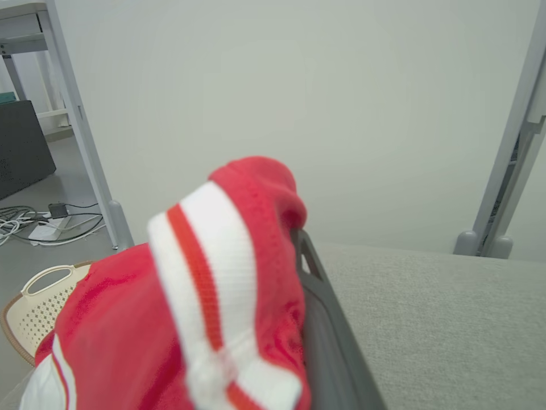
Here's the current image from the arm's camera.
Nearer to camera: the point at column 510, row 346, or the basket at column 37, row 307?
the point at column 510, row 346
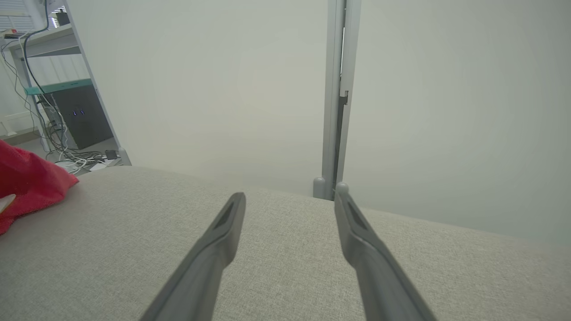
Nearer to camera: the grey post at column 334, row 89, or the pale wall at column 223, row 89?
the grey post
